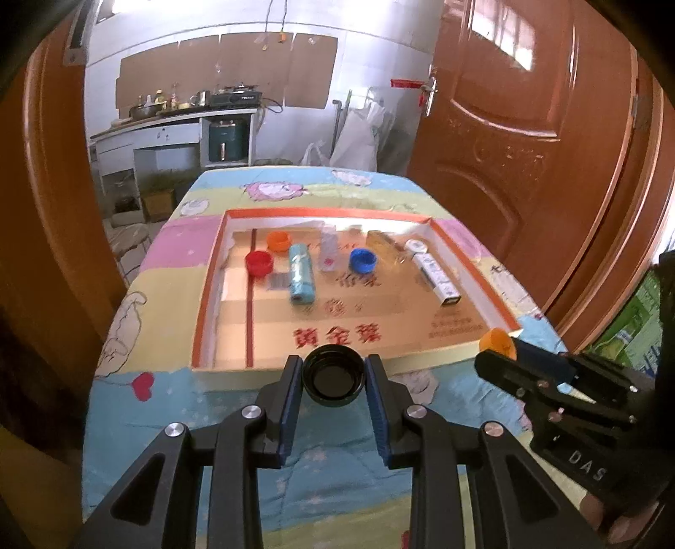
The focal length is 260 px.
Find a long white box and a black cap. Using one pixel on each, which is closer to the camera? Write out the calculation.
Long white box: at (434, 275), depth ≈ 28.8 cm
Black cap: at (333, 375), depth ≈ 12.1 cm
Compare the depths: 12.1 < 28.8
Answer: black cap
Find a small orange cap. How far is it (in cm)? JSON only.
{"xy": [279, 240], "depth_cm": 30.6}
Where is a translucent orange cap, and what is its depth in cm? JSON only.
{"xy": [498, 340], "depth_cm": 14.4}
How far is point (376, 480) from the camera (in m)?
0.139
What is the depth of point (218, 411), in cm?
15.7
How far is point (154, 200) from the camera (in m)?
1.391
